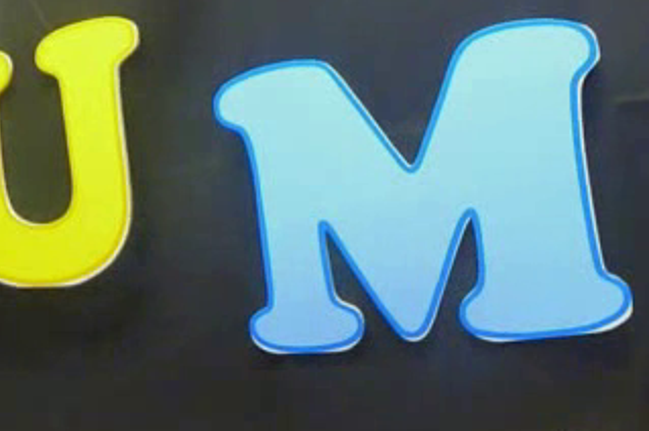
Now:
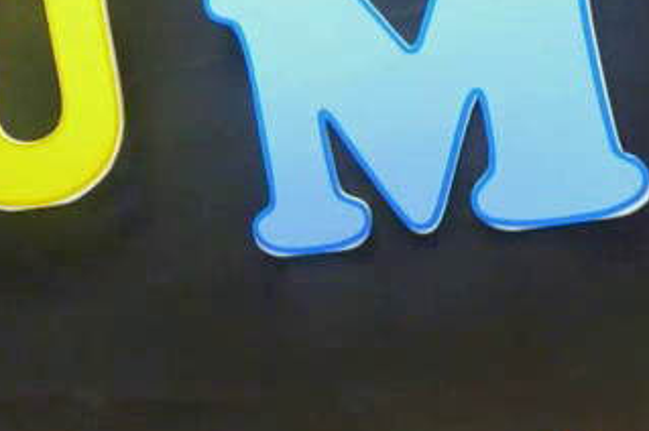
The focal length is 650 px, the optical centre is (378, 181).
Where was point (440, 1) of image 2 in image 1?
[440, 123]
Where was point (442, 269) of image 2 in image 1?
[429, 373]
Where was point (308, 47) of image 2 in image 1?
[312, 160]
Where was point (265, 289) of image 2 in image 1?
[259, 380]
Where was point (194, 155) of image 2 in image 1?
[197, 250]
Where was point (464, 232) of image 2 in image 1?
[452, 341]
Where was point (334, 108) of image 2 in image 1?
[334, 220]
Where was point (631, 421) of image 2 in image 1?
out of view
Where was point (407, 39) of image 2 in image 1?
[407, 158]
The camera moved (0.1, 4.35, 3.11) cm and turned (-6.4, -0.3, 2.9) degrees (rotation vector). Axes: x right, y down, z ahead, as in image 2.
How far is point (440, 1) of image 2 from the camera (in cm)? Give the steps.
In image 1: (440, 123)
Lens distortion: too large to triangulate
Depth by eye ~ 52.2 cm
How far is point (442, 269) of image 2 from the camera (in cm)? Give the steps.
In image 1: (429, 373)
Lens distortion: too large to triangulate
Depth by eye ~ 57.1 cm
